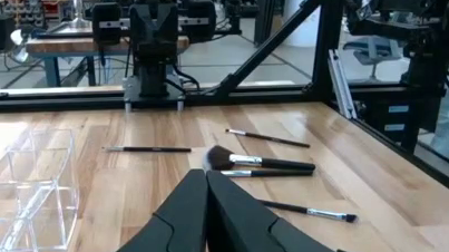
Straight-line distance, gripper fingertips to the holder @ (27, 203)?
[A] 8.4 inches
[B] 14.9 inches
[B] 14.9 inches
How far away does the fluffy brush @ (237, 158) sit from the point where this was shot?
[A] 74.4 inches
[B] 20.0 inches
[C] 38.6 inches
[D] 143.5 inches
[B] 20.0 inches
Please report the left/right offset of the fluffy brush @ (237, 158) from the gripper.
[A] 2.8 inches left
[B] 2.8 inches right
[B] 2.8 inches right
